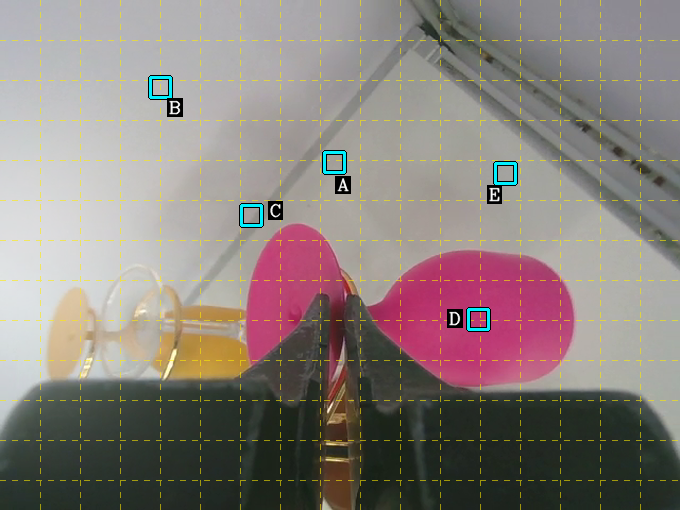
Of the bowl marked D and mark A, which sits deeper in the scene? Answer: Mark A
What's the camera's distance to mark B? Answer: About 44.8cm
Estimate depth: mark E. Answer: About 41.6cm
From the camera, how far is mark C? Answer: About 64.4cm
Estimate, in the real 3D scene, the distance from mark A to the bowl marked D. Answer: About 40.9cm
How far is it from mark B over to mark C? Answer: About 23.6cm
